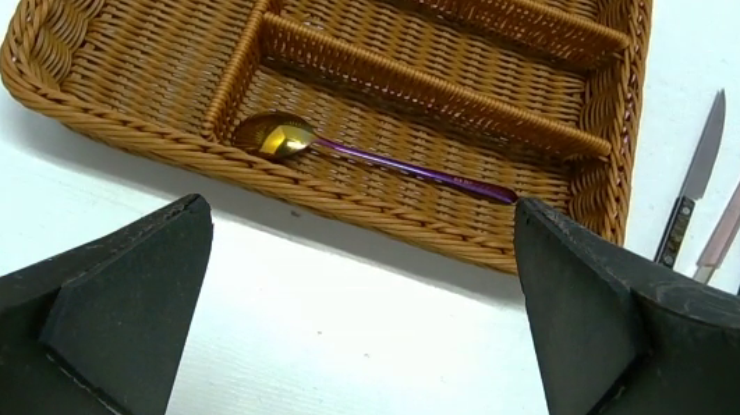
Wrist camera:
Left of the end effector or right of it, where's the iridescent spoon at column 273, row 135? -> Left.
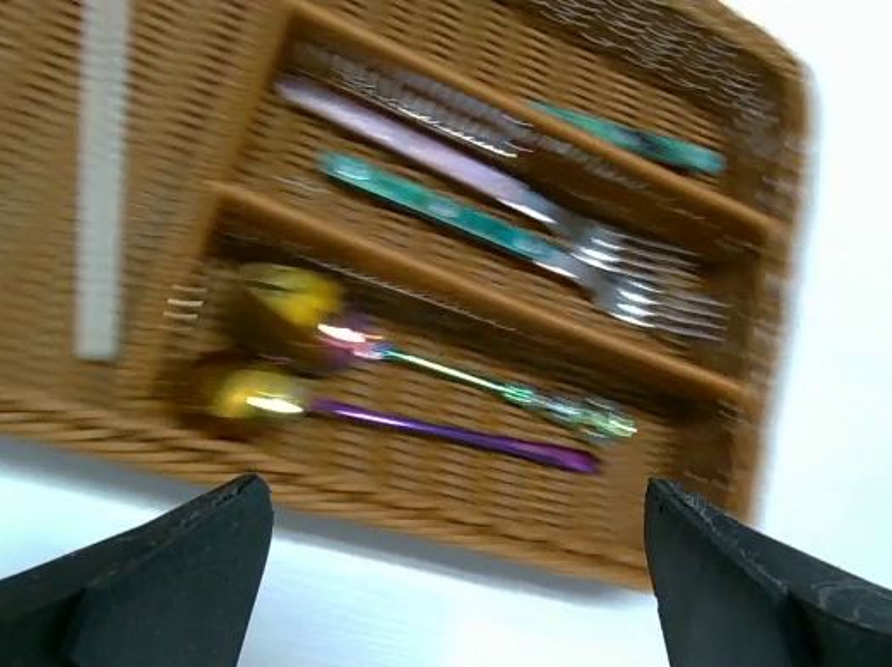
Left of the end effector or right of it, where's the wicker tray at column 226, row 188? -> Left.
